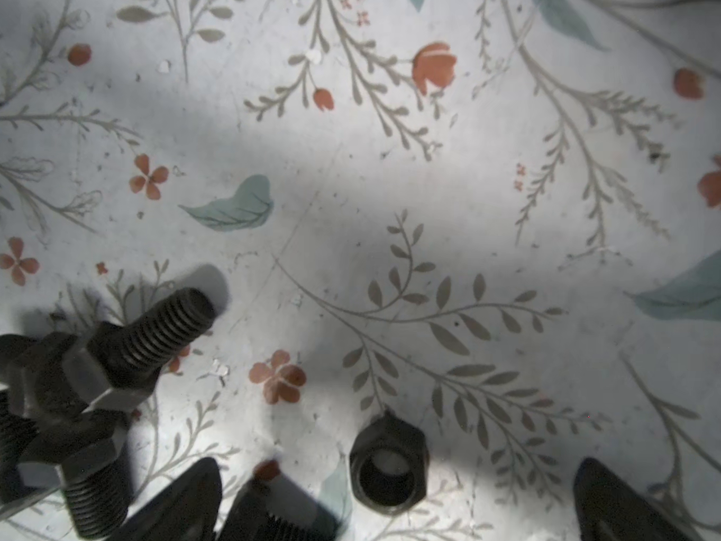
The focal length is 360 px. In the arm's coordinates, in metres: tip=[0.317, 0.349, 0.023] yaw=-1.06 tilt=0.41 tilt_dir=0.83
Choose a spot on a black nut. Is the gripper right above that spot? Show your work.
Black nut: at (390, 446)
Spot straight below the gripper: (398, 457)
Gap right in the picture ~ -0.002 m
Gap up in the picture ~ 0.007 m
Picture right, in the arm's axes = (cos(yaw), sin(yaw)) = (cos(-1.06), sin(-1.06)) = (0.489, -0.872)
Picture up, in the arm's axes = (-sin(yaw), cos(yaw)) = (0.872, 0.489)
Move = gap right * picture right + gap up * picture up = -0.002 * (0.489, -0.872) + 0.007 * (0.872, 0.489) = (0.005, 0.005) m
Goal = tip + move = (0.317, 0.349) + (0.005, 0.005) = (0.322, 0.354) m
Distance to move = sqrt(0.005**2 + 0.005**2) = 0.007 m
Lined up (within 0.02 m)? 0.007 < 0.02, so yes
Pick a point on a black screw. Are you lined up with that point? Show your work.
Black screw: at (97, 499)
Spot straight below the gripper: (398, 457)
Gap right in the picture ~ -0.092 m
Gap up in the picture ~ -0.015 m
Picture right, in the arm's axes = (cos(yaw), sin(yaw)) = (cos(-1.06), sin(-1.06)) = (0.489, -0.872)
Picture up, in the arm's axes = (-sin(yaw), cos(yaw)) = (0.872, 0.489)
Move = gap right * picture right + gap up * picture up = -0.092 * (0.489, -0.872) + (-0.015) * (0.872, 0.489) = (-0.058, 0.073) m
Goal = tip + move = (0.317, 0.349) + (-0.058, 0.073) = (0.259, 0.422) m
Distance to move = sqrt((-0.058)**2 + 0.073**2) = 0.093 m
Lined up (within 0.02 m)? 0.093 >= 0.02, so no
